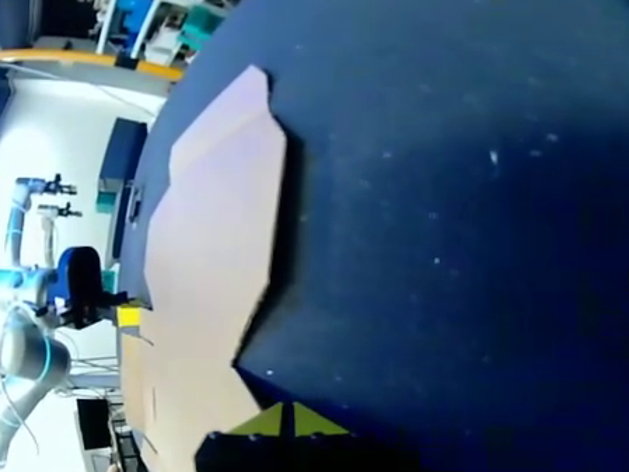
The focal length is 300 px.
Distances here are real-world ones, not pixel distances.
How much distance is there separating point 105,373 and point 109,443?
49.5 centimetres

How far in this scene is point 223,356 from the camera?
0.439ft

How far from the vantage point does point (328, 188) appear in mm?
105

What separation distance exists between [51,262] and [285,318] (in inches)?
94.08

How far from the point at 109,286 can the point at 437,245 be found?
9.536 feet

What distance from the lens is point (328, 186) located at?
0.345 ft

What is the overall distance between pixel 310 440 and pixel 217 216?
0.131 metres

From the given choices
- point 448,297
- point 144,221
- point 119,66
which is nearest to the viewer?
point 448,297

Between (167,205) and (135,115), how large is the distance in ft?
11.294

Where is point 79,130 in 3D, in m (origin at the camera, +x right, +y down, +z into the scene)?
(-2.466, -1.322, 2.302)

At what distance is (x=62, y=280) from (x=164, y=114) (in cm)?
38.3

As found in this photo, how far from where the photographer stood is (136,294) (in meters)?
0.382

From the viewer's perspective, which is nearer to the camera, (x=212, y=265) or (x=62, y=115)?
(x=212, y=265)

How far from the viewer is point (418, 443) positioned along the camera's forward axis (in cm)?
5.9

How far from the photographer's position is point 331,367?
8.7cm

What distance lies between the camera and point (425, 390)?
0.206 ft

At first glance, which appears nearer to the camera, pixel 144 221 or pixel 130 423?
pixel 130 423

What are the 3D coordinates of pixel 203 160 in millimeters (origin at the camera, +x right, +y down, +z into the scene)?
(-82, -61, 209)

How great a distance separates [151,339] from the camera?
0.258m

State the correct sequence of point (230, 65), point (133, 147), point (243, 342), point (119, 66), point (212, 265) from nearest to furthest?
point (243, 342), point (212, 265), point (230, 65), point (119, 66), point (133, 147)

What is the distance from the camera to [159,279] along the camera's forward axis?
0.250m

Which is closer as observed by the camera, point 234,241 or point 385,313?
point 385,313

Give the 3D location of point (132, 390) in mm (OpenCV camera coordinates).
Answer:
(-229, 186, 279)
